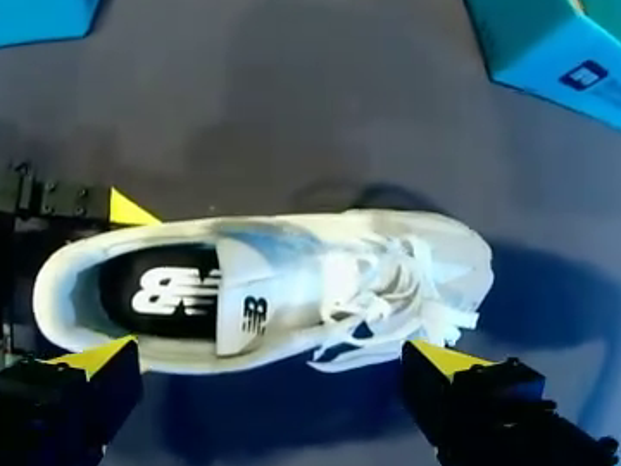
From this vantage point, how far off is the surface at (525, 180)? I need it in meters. about 0.335 metres
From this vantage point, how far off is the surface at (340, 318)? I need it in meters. about 0.178 metres
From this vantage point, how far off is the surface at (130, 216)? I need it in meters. about 0.201 metres
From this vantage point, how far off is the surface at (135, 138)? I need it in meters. about 0.242 metres
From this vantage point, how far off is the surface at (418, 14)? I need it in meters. about 0.330 metres
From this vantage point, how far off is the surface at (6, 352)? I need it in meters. about 0.142 metres
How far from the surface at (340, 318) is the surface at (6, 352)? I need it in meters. about 0.189 metres
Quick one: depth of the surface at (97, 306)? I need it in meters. about 0.176 metres
